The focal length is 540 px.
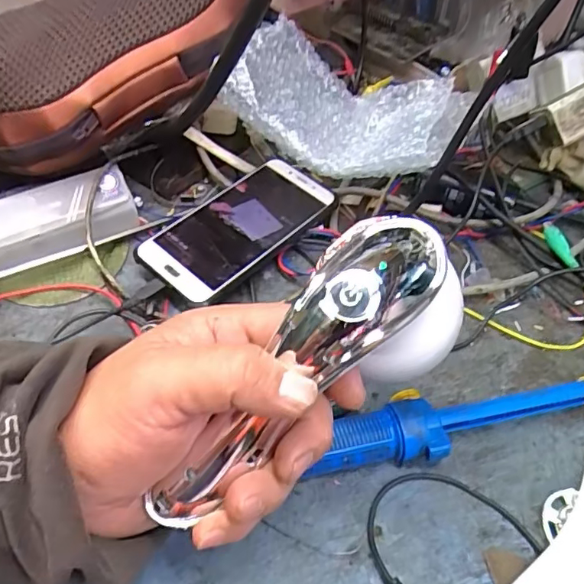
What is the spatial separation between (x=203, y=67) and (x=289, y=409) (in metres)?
0.304

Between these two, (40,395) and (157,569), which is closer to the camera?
(40,395)

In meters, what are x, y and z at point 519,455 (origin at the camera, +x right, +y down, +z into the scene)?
(0.140, 0.101, 0.334)

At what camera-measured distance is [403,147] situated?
0.343m

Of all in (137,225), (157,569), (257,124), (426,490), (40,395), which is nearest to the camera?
(40,395)

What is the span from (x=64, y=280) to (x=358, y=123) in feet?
0.831

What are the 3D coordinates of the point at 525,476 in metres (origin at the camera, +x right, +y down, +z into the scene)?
(0.140, 0.111, 0.326)

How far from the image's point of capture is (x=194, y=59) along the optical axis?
1.315ft

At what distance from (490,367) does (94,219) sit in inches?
12.24

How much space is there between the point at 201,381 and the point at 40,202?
0.935ft

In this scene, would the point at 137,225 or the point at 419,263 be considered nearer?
the point at 419,263

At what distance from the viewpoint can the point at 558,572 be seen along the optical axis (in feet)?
0.923

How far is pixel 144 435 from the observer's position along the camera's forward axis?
201 mm

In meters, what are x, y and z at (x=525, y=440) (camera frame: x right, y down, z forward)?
(0.147, 0.093, 0.340)

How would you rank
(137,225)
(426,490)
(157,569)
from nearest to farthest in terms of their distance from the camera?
(157,569) < (426,490) < (137,225)

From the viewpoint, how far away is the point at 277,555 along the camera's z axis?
0.293m

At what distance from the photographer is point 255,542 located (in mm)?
297

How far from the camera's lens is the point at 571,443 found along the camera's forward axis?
0.341 meters

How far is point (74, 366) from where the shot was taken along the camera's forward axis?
216mm

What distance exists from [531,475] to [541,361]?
0.280ft

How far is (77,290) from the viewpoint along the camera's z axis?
1.303ft

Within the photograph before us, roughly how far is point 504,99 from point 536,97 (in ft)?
0.096

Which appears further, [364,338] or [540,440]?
[540,440]
